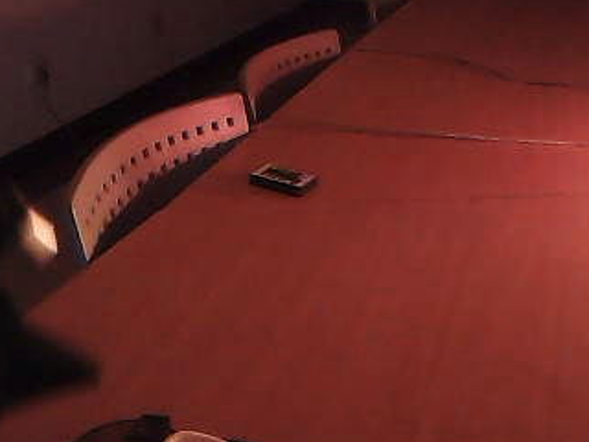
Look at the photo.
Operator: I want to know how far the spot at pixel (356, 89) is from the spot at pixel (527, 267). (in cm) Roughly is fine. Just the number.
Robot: 74
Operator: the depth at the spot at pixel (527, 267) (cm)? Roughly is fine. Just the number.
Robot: 97
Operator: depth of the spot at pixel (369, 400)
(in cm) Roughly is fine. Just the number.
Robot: 72
